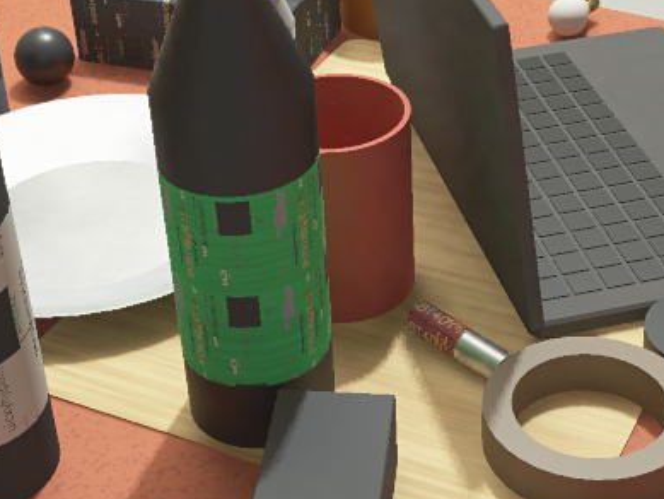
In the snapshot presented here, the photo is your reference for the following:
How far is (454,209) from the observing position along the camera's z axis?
92.2cm

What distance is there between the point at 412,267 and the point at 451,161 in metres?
0.081

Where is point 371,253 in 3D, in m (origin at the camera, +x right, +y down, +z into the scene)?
(0.021, 0.002, 0.813)

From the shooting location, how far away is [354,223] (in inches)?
31.43

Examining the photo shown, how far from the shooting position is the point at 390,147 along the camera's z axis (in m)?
0.785

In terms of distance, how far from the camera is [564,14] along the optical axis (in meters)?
1.082

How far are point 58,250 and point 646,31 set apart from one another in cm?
44.8

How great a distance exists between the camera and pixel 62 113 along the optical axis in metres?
1.003

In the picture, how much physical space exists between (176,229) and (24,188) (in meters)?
0.290

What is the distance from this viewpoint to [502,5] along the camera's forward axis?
1146mm

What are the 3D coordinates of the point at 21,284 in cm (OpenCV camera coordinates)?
(-14.2, 1.6, 69.3)

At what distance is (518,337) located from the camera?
81.8 cm

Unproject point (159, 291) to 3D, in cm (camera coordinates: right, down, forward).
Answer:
(-9.5, 2.3, 83.1)

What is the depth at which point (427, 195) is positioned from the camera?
3.069 feet

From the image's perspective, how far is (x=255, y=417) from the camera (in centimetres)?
74.5
